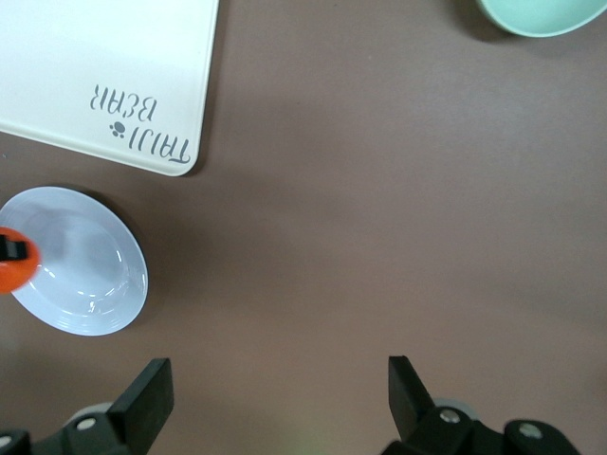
depth of pixel (19, 426)
In cm, please. Just the number.
Answer:
66.2
Report the point-to-point distance between pixel (479, 83) and pixel (225, 245). In cm, please. Just the number.
Answer:
35.7
Which one is more distant from the lens: pixel (104, 345) or pixel (225, 245)?
Answer:
pixel (104, 345)
Can you tell if pixel (522, 389) is more than 100 centimeters away from the camera?
Answer:
no
